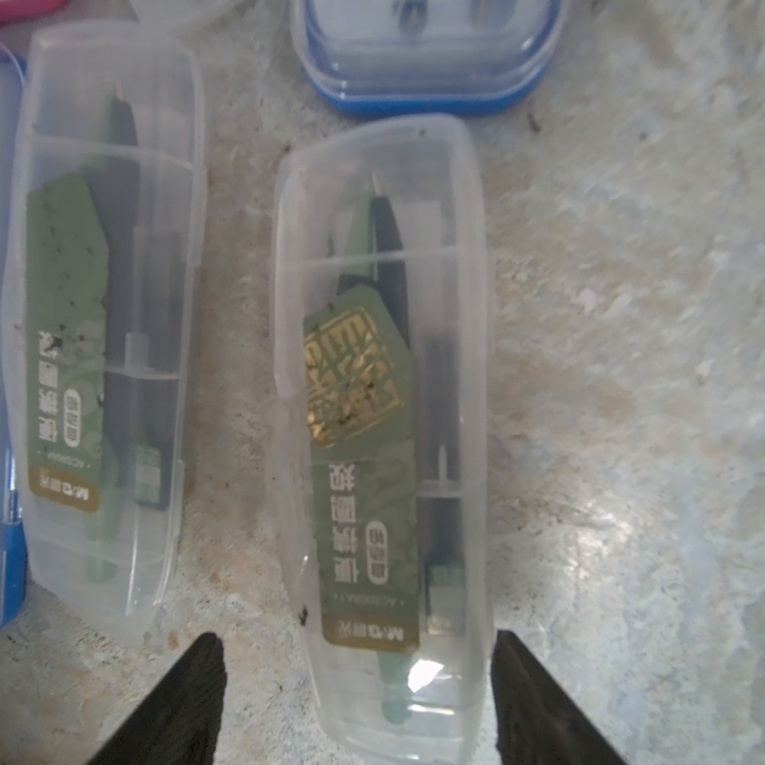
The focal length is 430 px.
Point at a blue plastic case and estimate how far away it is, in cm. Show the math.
Position in the image: (393, 57)
Edges: (301, 59), (551, 59)
Size in pixels = 551 - 301 = 250 px
Physical size ~ 4.8 cm
Distance from the camera = focal length * physical size / size in pixels = 430 * 4.8 / 250 = 8.3 cm
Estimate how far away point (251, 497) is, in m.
0.12
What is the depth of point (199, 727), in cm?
7.9
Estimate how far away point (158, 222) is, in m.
0.10
